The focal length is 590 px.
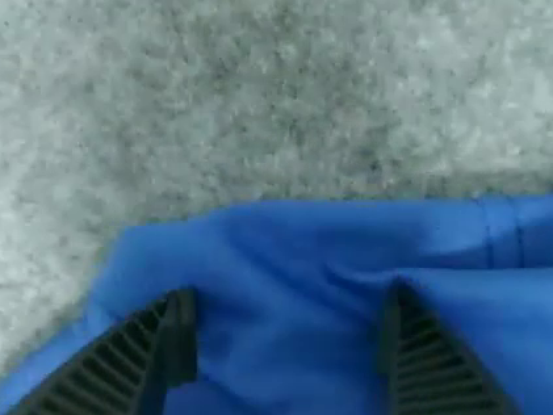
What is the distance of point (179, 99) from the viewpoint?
12.6 centimetres

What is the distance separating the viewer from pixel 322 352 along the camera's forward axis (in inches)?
4.84

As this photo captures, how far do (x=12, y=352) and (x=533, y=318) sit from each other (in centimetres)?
11.1

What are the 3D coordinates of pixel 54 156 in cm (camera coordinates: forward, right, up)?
(12.7, -4.9, 1.1)

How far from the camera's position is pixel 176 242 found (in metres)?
0.121

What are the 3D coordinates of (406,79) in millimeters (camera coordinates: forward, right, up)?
(126, 27, 27)

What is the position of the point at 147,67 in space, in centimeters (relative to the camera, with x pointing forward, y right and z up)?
(12.5, -2.7, 3.0)

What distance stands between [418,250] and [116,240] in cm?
6.3

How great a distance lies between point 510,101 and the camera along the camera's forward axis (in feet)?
0.416

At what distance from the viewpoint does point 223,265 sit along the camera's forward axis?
12.0cm

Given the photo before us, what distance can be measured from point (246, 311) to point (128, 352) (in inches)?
1.02

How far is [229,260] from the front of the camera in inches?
4.71

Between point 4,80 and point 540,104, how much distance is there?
11.3 centimetres

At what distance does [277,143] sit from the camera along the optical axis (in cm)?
12.7

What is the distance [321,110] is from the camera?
126 mm

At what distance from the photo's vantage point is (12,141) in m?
0.126

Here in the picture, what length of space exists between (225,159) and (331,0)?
39 mm

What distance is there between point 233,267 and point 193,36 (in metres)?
0.049
